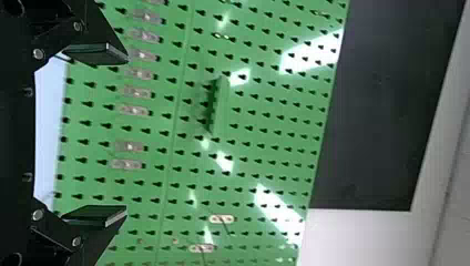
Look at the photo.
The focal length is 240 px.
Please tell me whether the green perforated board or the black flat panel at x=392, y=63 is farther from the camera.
the black flat panel

